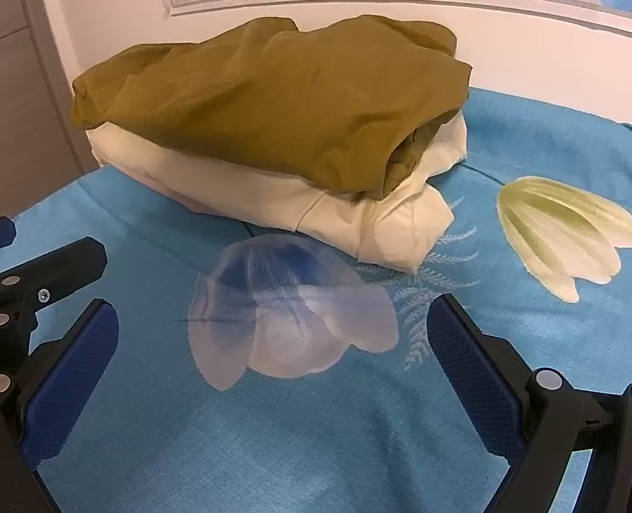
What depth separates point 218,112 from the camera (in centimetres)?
23.2

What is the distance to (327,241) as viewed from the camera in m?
0.260

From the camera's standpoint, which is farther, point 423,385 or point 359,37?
point 359,37

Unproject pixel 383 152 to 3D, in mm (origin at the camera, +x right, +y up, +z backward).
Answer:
(38, 56, -205)

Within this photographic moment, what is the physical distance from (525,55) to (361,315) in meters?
0.288

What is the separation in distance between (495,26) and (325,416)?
0.359 meters

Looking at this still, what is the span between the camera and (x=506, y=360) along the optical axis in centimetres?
8.1

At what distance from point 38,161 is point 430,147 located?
1.285 meters

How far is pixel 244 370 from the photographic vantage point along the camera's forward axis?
8.38 inches

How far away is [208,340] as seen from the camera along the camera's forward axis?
23.1 cm

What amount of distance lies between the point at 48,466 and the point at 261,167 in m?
0.234

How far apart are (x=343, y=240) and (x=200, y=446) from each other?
0.507ft

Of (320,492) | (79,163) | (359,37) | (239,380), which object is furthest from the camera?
(79,163)

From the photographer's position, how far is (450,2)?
0.311 meters

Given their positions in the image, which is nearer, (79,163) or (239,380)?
(239,380)

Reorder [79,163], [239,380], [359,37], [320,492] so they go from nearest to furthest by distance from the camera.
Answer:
[320,492]
[239,380]
[359,37]
[79,163]

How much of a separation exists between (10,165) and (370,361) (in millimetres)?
1300

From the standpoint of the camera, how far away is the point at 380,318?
22.9 cm

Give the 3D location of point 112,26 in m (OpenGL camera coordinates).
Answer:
(-0.474, 0.535, -0.700)

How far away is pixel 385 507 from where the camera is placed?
0.146 m

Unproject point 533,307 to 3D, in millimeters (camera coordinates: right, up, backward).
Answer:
(133, -35, -209)

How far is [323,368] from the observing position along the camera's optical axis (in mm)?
209

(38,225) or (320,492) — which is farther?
(38,225)
